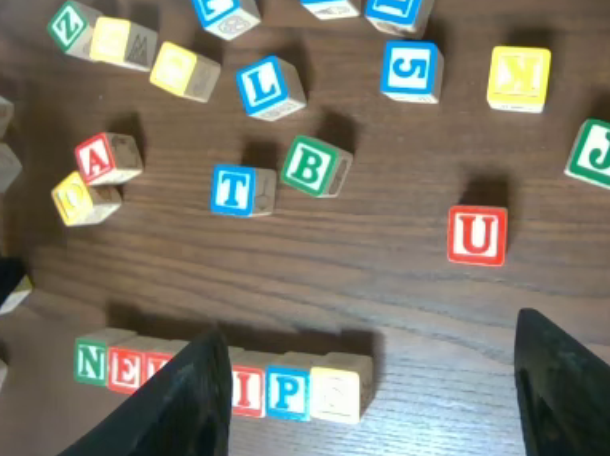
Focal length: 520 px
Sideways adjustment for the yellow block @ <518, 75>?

8.5 cm to the right.

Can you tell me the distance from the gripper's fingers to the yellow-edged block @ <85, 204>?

Roughly 33.3 cm.

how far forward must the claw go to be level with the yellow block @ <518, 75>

Still 20.1 cm.

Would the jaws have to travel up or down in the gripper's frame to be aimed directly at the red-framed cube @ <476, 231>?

The gripper should go down.

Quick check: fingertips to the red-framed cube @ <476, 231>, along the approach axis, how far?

About 17.0 cm, forward only.

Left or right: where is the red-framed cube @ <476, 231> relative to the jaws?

I'm going with right.

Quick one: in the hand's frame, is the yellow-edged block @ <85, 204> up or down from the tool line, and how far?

It's 10.3 cm down in the gripper's frame.

